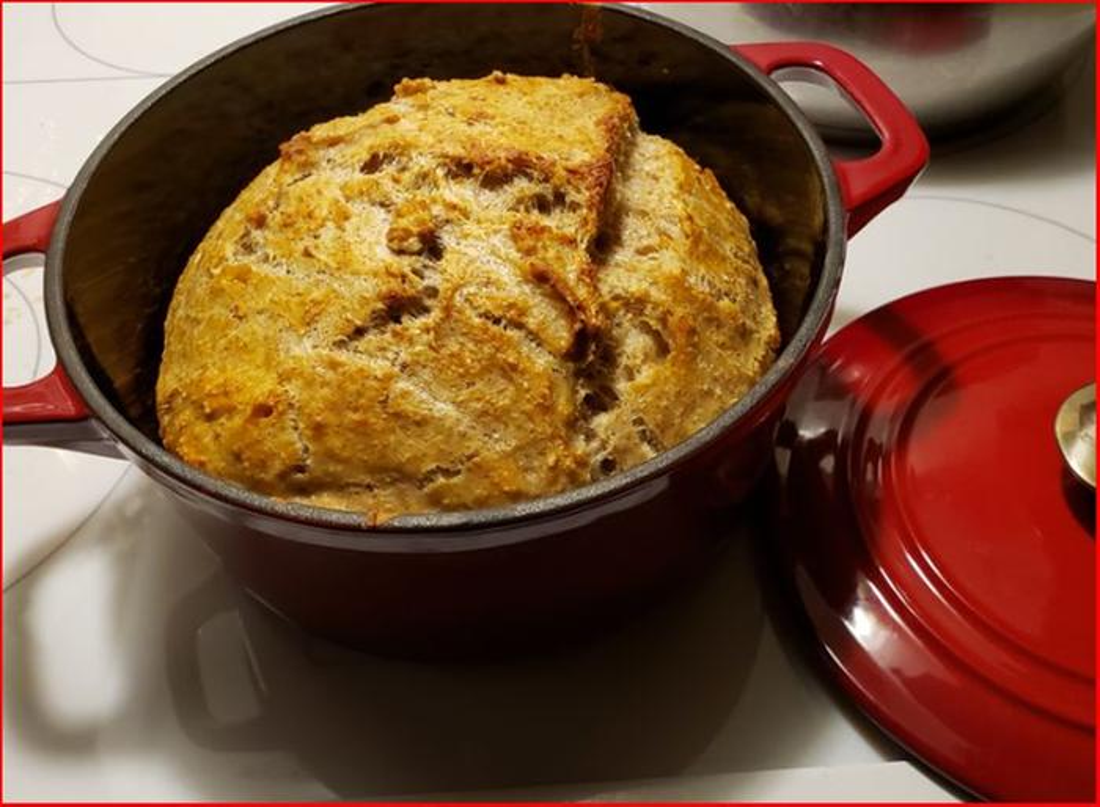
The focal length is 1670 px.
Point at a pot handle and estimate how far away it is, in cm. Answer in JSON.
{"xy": [877, 110], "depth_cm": 60.3}
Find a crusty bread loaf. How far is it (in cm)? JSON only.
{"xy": [464, 305], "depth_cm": 54.9}
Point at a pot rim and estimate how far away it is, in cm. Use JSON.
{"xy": [440, 518], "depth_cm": 48.6}
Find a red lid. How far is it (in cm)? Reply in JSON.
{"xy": [951, 528], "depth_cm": 59.0}
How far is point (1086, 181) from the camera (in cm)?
77.0
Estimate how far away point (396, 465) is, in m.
0.535
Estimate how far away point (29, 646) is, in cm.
61.3
